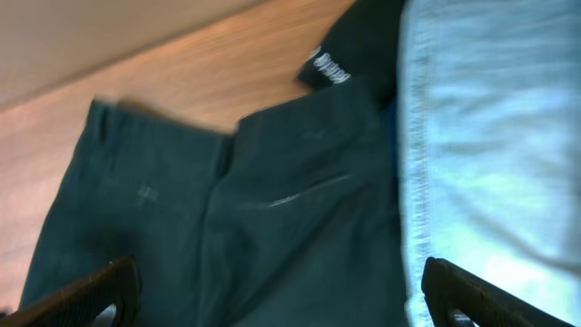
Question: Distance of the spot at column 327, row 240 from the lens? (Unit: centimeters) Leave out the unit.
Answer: 30.4

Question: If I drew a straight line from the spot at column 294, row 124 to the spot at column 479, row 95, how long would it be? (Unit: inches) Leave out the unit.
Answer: 6.9

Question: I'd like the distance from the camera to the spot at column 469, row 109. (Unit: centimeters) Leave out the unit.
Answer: 26.3

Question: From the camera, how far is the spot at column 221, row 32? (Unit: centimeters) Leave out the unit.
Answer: 37.6

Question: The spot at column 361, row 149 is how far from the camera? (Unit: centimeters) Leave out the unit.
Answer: 29.9

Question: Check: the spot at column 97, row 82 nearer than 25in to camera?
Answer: yes

